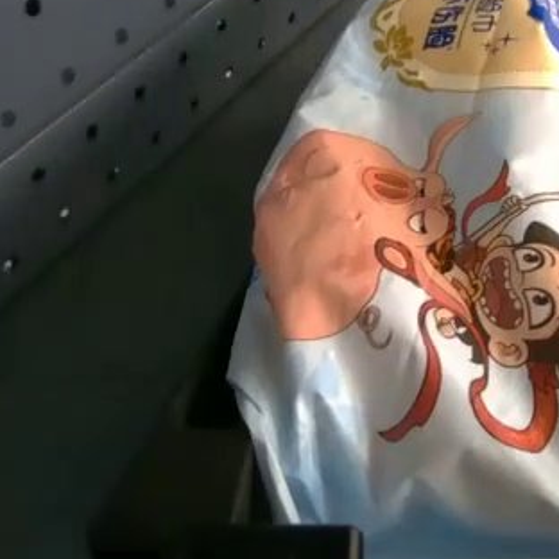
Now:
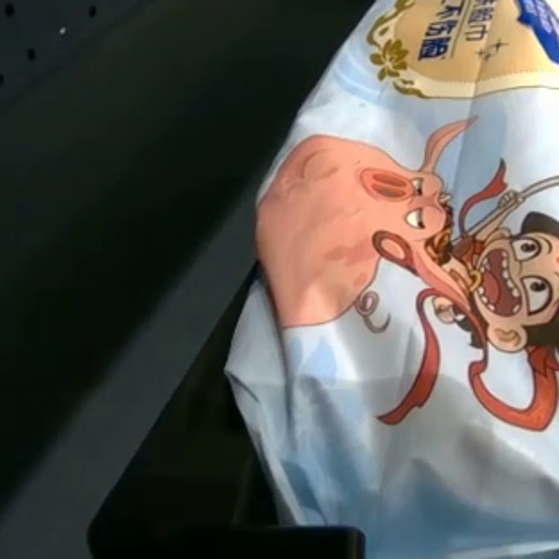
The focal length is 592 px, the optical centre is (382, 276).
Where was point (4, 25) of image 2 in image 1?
[211, 42]
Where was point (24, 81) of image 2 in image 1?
[216, 103]
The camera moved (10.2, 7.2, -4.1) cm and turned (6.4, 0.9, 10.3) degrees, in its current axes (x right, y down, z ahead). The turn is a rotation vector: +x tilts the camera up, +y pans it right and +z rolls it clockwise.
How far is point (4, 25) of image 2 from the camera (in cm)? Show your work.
Same point in image 1: (211, 42)
Lens distortion: small
Without the rotation = (211, 42) rotated by (-6.4, -0.9, -10.3) degrees = (175, 148)
Parallax in x = 175 - 4 = 171 px
Pixels from centre = 175 - 382 = -207 px
Depth = (focal length × move right - pixels from centre × move ahead) / parallax = (592 × 10.2 - (-207) × (-4.1)) / 171 = (6038.4 - 848.7) / 171 = 5189.7 / 171 = 30.3 cm
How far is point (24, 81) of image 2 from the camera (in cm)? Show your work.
Same point in image 1: (216, 103)
Lens distortion: small
Without the rotation = (216, 103) rotated by (-6.4, -0.9, -10.3) degrees = (188, 204)
Parallax in x = 188 - 24 = 164 px
Pixels from centre = 188 - 382 = -194 px
Depth = (focal length × move right - pixels from centre × move ahead) / parallax = (592 × 10.2 - (-194) × (-4.1)) / 164 = (6038.4 - 795.4) / 164 = 5243 / 164 = 32.0 cm
